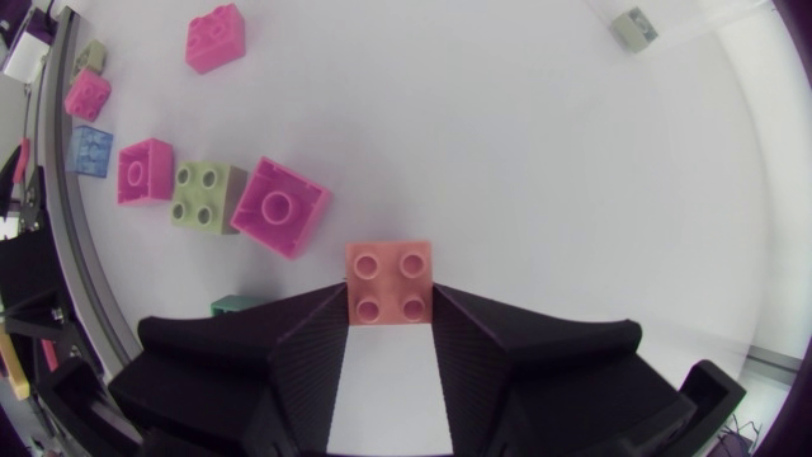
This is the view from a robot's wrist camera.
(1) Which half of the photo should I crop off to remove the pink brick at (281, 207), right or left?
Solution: left
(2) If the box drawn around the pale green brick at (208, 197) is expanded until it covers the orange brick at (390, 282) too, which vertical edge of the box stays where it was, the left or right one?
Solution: left
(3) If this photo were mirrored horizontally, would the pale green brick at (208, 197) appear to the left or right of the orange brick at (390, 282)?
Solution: right
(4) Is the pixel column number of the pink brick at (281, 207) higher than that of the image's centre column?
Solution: no
